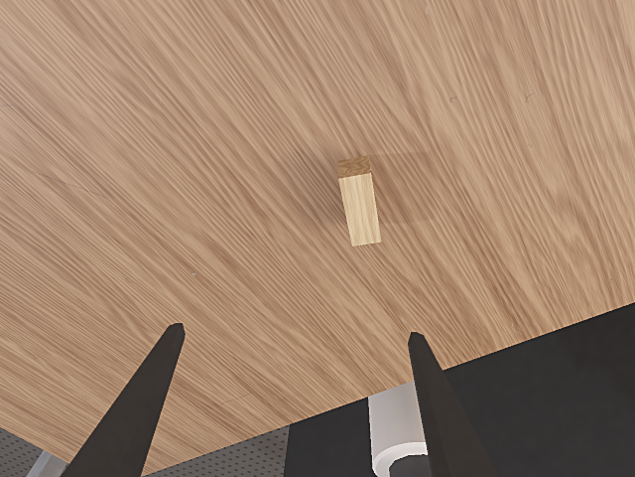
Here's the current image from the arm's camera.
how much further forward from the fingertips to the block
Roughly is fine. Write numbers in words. Four inches
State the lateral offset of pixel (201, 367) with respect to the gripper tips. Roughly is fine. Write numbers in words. Four inches to the left
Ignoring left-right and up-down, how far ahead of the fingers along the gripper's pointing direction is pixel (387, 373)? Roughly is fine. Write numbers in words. Four inches
